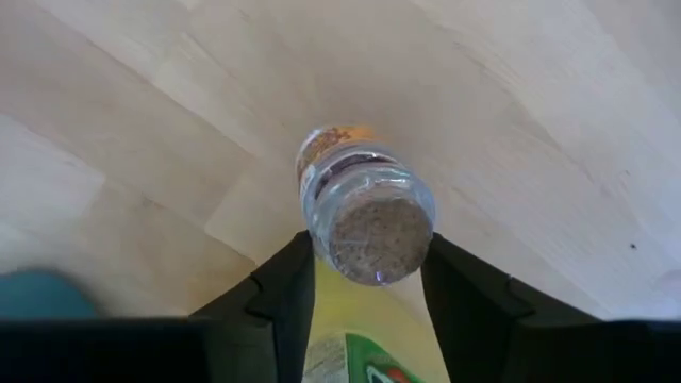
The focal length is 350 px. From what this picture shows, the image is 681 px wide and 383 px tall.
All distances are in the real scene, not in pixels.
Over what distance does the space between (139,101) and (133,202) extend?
48 millimetres

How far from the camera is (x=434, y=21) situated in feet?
0.48

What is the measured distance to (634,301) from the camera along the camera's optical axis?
212 mm

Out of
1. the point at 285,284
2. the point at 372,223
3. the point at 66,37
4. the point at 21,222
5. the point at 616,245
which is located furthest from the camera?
the point at 616,245

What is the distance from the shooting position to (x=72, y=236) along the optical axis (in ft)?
0.55

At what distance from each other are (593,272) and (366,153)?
177 mm

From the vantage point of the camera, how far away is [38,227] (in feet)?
0.54

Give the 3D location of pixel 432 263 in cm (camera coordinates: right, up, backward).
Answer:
(2.5, -2.0, -9.3)

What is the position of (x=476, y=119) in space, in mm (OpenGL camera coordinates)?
(65, 33, -163)

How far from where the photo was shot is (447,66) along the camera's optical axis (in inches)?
6.04

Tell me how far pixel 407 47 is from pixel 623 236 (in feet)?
0.54

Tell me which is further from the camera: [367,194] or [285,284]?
[367,194]

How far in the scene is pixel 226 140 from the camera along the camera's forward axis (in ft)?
0.52

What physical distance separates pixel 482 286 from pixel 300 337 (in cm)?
4.3

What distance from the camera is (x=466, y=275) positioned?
76mm

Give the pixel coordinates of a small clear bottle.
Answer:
(362, 202)

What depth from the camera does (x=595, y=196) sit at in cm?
18.3

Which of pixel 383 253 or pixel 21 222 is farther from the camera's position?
pixel 21 222
